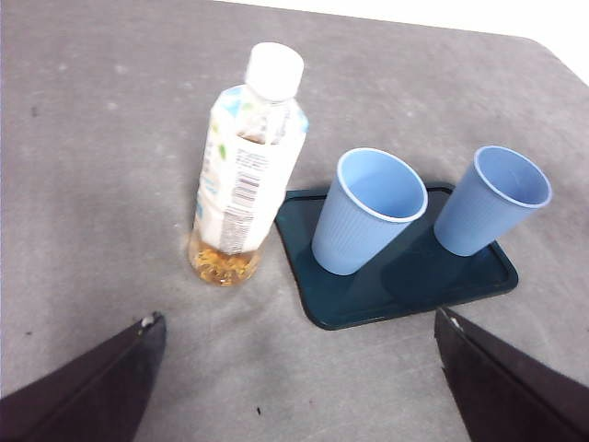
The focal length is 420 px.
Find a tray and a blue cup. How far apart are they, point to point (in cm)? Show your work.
Tray: pixel (414, 276), depth ~ 44.1 cm
Blue cup: pixel (377, 193), depth ~ 40.4 cm
Offset across the image ~ 9.6 cm
Depth offset = 44.1 - 40.4 = 3.7 cm
Straight-line distance = sqrt(offset across the image**2 + depth offset**2) = sqrt(9.6**2 + 3.7**2) = 10.3 cm
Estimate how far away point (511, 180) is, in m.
0.46
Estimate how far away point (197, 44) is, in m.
0.58
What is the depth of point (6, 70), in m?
0.45
